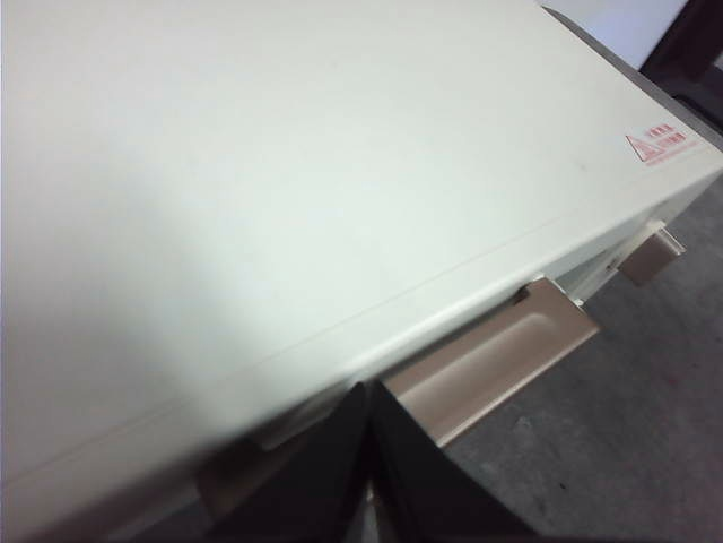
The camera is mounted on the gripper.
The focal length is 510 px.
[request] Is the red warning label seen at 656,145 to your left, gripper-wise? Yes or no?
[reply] no
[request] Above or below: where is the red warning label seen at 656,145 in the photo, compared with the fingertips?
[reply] In the photo, the red warning label seen at 656,145 is above the fingertips.
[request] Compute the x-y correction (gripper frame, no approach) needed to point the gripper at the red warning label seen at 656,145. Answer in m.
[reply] Move 0.132 meters right and 0.042 meters up.
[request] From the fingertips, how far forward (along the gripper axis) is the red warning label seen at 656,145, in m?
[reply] 0.139 meters along the approach axis.
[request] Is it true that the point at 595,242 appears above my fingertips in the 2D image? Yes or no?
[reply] Yes.
